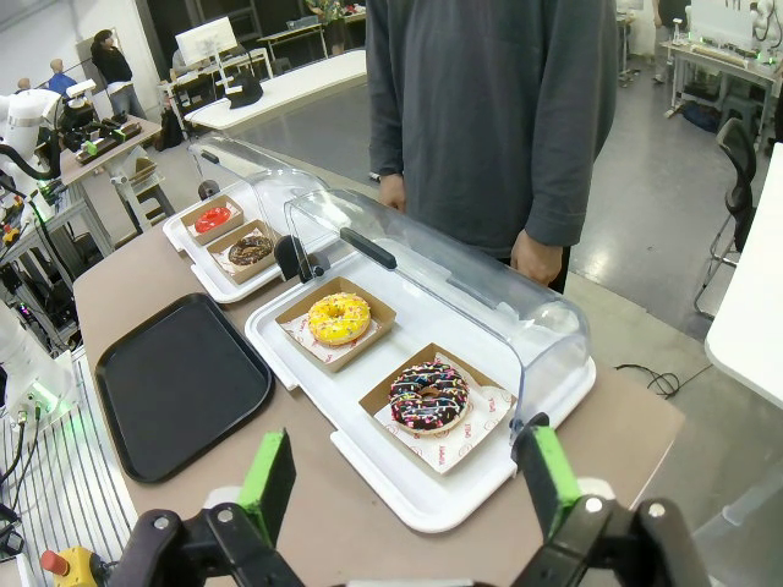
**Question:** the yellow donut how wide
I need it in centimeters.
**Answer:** 9.3 cm.

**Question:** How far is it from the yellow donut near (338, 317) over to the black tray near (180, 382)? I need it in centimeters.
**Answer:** 27.6 cm.

